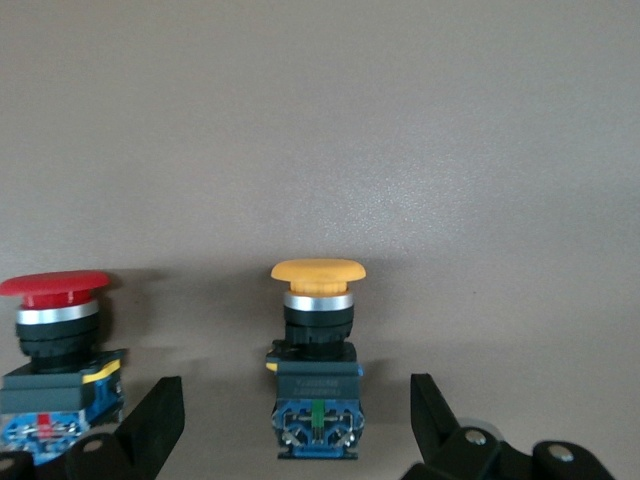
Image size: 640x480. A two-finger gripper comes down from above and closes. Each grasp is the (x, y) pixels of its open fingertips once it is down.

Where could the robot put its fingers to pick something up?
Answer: [[244, 349], [379, 350]]

